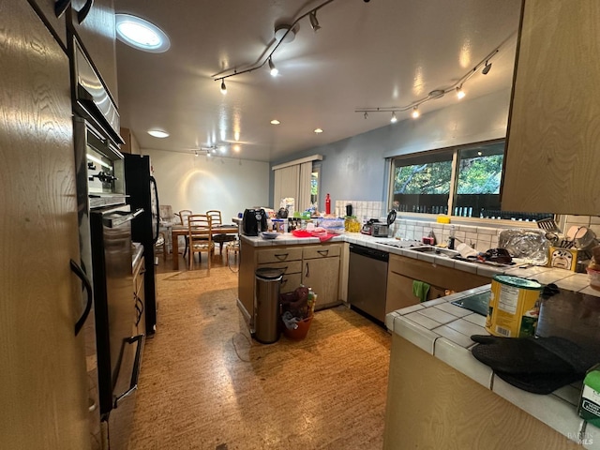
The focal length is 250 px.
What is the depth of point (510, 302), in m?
0.652
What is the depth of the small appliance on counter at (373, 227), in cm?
306.4
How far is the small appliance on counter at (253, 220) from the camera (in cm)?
257.4
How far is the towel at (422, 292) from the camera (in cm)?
210.2
